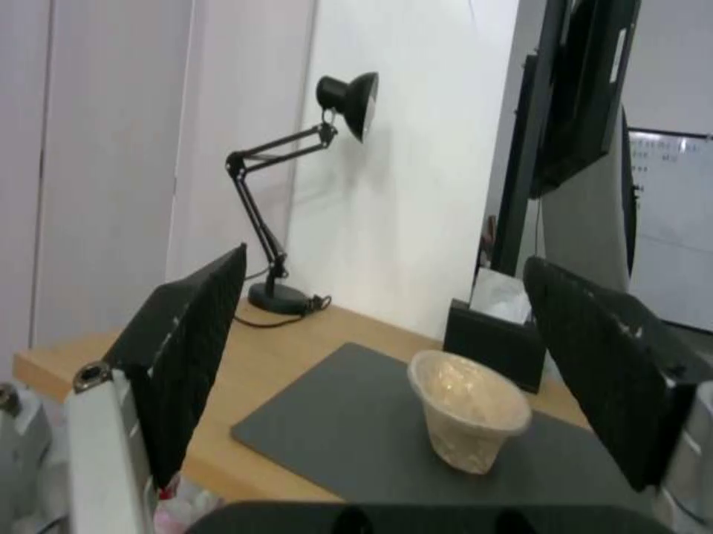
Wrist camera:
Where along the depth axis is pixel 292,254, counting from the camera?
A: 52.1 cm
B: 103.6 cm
B

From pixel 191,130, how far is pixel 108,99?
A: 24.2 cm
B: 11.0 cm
A

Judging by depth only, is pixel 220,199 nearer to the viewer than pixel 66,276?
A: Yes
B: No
B

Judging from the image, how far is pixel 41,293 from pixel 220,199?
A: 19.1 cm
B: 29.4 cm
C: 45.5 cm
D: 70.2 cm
C

